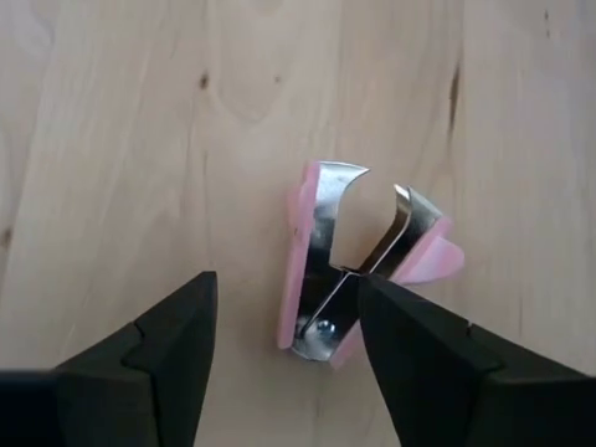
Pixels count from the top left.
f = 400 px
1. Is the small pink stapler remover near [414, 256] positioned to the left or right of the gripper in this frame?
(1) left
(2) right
2
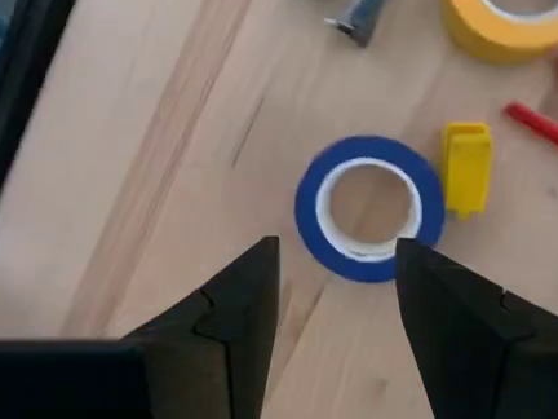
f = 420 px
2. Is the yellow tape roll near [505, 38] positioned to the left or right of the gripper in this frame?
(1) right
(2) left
1
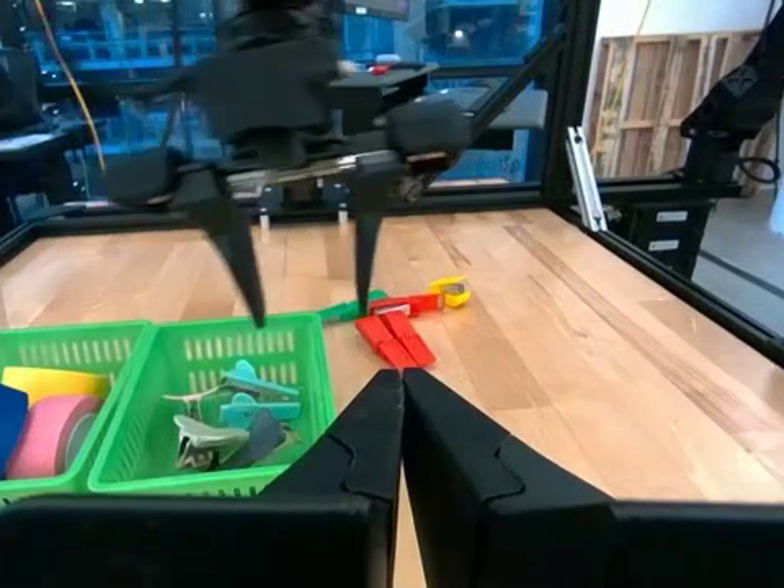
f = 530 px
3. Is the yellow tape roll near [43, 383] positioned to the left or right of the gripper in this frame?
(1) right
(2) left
2
